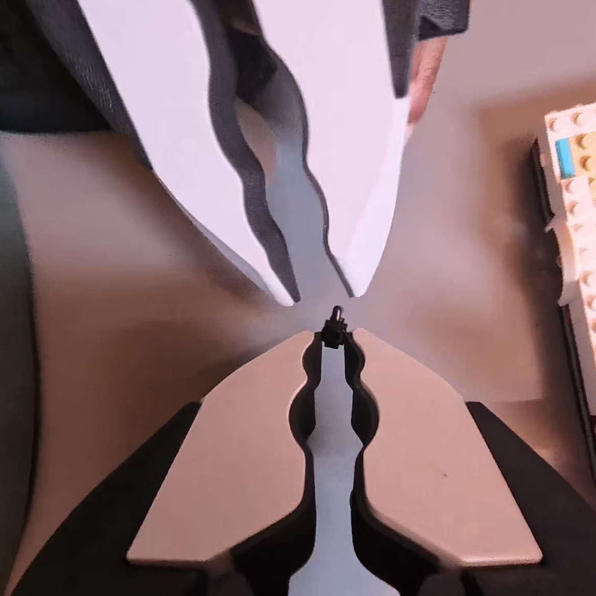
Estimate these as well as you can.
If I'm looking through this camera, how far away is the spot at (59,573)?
5.9 centimetres or so.

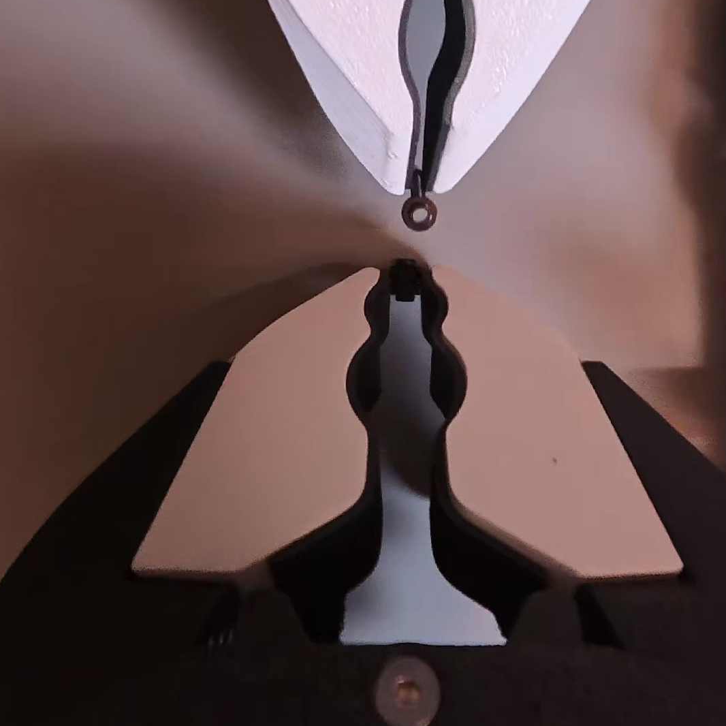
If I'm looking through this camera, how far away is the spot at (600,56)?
12.8 centimetres or so.

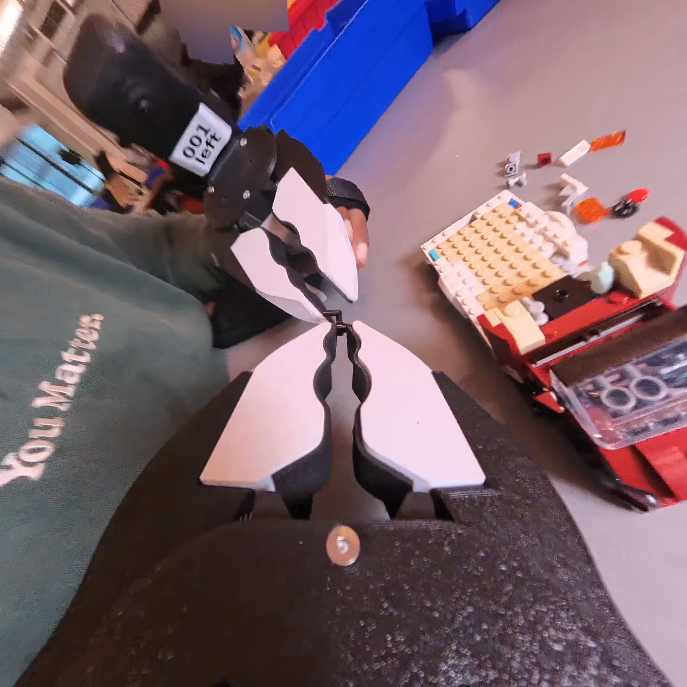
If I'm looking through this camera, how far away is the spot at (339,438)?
19.8 centimetres or so.

